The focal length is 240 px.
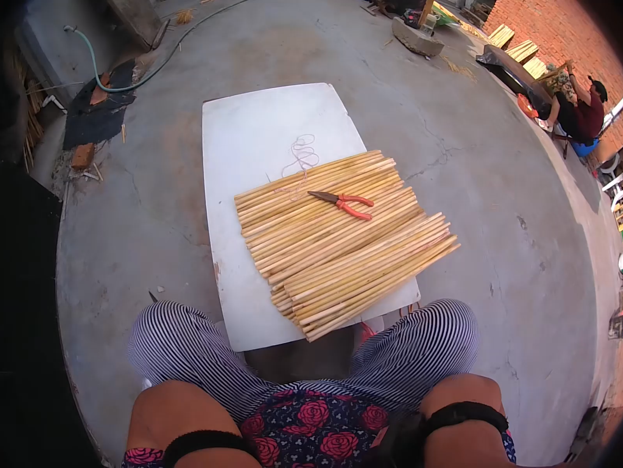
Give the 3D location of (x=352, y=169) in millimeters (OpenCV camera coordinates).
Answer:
(102, -160, 580)

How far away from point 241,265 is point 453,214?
30.28 inches

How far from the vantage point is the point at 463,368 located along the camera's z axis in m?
0.255

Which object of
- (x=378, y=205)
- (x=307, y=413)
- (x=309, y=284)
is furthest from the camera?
(x=378, y=205)

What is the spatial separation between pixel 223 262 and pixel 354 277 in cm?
27.8

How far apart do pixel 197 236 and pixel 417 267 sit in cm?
62.5

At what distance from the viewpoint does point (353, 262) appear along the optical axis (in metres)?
0.474

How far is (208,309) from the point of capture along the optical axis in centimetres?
62.7

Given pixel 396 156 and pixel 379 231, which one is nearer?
pixel 379 231

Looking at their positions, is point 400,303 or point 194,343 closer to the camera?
point 194,343

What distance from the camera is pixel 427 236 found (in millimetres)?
498

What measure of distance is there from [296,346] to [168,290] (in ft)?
1.405

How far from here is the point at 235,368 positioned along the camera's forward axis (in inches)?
12.86

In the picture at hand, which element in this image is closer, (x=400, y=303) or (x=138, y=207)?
(x=400, y=303)

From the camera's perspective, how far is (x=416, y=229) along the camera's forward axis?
50.7 cm

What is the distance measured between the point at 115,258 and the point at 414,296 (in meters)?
0.938

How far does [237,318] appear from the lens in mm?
457

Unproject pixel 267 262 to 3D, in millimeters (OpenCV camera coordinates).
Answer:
(-92, 59, 495)

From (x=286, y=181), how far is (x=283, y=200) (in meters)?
0.049

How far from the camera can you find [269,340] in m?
0.450

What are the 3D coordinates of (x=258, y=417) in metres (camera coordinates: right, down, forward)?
(-0.070, 0.250, 0.251)

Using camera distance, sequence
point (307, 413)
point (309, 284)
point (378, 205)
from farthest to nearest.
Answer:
point (378, 205)
point (309, 284)
point (307, 413)

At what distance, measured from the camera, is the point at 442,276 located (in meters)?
0.726
